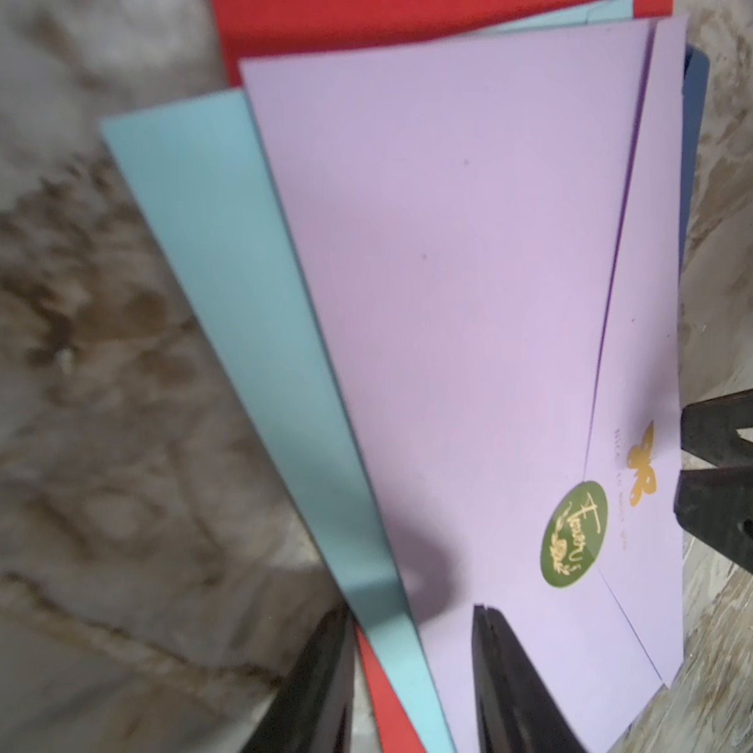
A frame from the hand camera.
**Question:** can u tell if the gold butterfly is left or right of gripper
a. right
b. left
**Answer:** a

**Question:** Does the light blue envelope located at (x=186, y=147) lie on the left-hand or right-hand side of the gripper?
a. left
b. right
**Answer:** a

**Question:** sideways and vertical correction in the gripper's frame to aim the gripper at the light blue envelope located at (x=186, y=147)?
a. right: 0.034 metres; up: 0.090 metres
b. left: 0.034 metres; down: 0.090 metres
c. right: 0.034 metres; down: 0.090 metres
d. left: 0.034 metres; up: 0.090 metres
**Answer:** d

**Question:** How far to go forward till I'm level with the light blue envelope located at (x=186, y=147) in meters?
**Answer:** 0.008 metres

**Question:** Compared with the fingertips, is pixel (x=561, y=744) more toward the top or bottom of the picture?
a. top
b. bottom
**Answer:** b

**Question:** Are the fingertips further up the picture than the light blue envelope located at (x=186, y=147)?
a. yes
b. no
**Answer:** b

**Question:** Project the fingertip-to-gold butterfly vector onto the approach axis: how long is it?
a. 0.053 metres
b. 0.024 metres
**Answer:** a

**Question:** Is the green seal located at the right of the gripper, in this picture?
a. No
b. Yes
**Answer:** b

